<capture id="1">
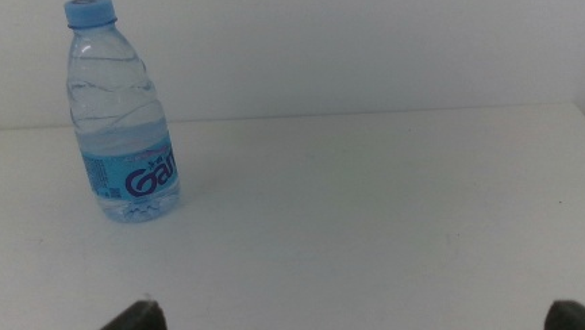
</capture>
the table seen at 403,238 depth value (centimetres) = 44.1
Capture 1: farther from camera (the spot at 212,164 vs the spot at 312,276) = spot at 212,164
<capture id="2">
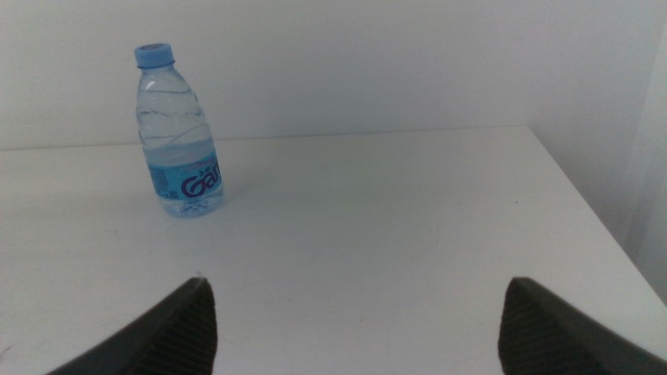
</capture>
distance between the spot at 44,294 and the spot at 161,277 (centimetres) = 9.2
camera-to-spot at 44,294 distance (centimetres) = 38.8
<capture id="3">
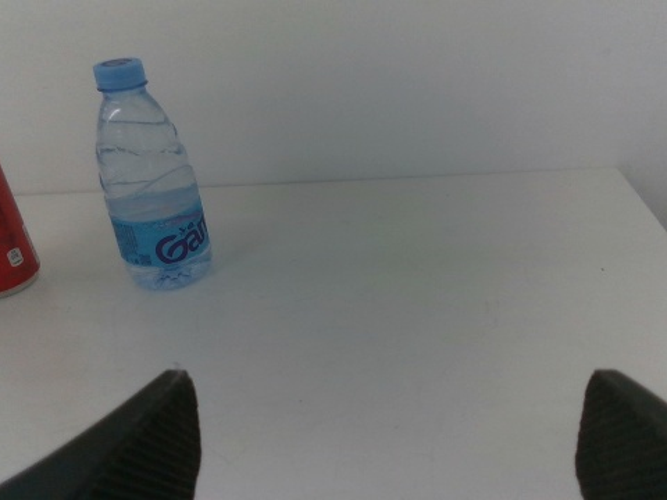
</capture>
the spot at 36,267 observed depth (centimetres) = 51.4
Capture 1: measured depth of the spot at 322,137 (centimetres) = 60.4
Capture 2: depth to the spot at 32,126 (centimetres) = 66.9
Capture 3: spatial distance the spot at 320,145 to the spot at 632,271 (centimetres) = 31.8
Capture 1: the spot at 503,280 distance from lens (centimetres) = 39.1
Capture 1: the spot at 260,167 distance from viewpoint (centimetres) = 55.6
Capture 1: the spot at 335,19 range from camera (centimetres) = 60.2
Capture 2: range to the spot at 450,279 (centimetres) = 38.2
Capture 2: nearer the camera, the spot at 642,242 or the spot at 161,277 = spot at 161,277
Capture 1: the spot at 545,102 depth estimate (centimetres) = 62.7
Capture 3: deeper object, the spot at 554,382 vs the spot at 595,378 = spot at 554,382
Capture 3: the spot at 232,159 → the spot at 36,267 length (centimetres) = 22.1
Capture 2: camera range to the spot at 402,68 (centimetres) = 60.1
